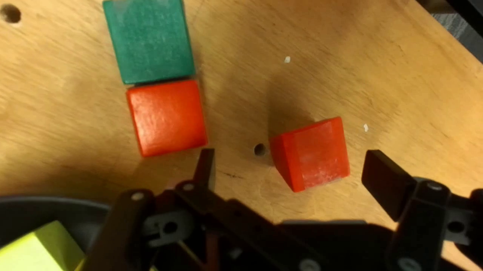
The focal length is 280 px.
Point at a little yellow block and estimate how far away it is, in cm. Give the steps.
Location: (46, 250)
Edges: (5, 245), (78, 245)
Size in the image = 78 - 5 = 73 px
Physical size ~ 3.7 cm
Distance from the camera = focal length * physical size / size in the image = 280 * 3.7 / 73 = 14.2 cm
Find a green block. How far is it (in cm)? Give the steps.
Location: (146, 22)
Edges: (113, 45), (187, 30)
Size in the image = sqrt((187 - 113)**2 + (45 - 30)**2) = 76 px
Physical size ~ 3.7 cm
Distance from the camera = focal length * physical size / size in the image = 280 * 3.7 / 76 = 13.6 cm
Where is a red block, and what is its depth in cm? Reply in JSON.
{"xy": [309, 149], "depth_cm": 16.0}
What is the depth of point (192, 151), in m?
0.181
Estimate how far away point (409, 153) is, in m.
0.229
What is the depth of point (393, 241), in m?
0.076
